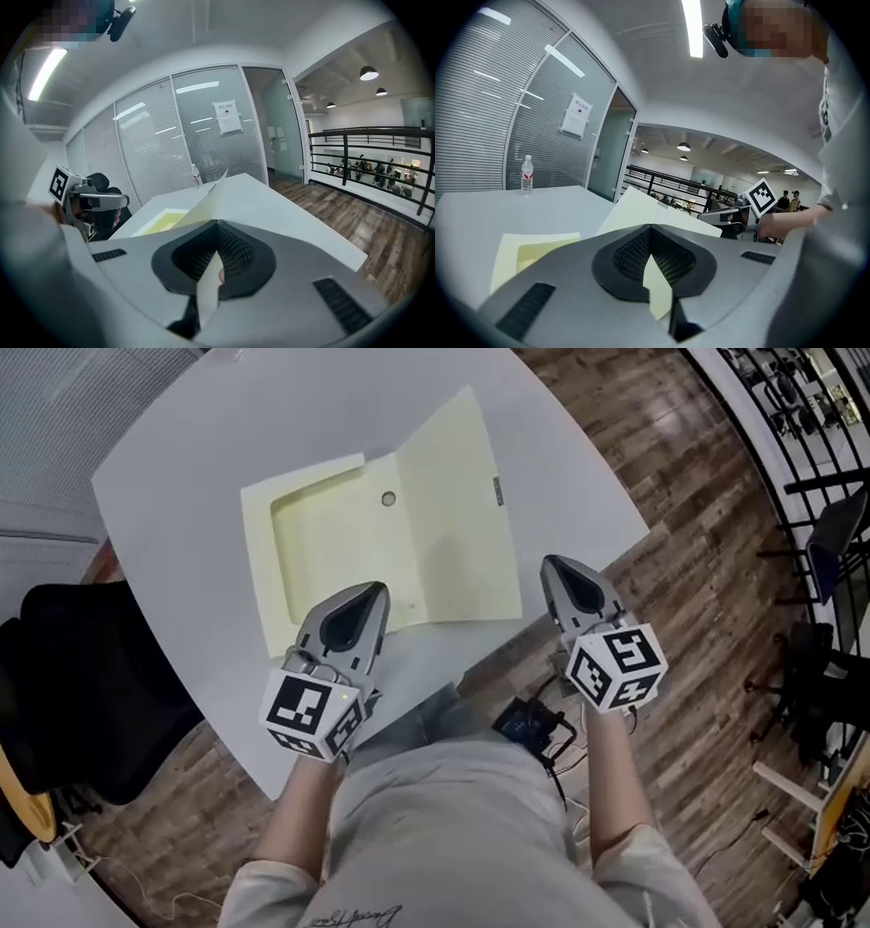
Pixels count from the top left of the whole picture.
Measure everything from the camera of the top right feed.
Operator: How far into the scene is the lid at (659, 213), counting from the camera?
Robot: Looking through the camera, the lid at (659, 213) is about 25.4 centimeters away.
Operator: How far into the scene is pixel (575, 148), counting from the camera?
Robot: Looking through the camera, pixel (575, 148) is about 111.0 centimeters away.
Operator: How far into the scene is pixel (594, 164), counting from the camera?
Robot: Looking through the camera, pixel (594, 164) is about 234.9 centimeters away.
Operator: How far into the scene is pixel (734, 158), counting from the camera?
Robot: Looking through the camera, pixel (734, 158) is about 417.8 centimeters away.
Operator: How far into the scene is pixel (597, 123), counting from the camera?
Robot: Looking through the camera, pixel (597, 123) is about 129.2 centimeters away.
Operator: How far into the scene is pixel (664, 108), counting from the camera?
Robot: Looking through the camera, pixel (664, 108) is about 212.0 centimeters away.
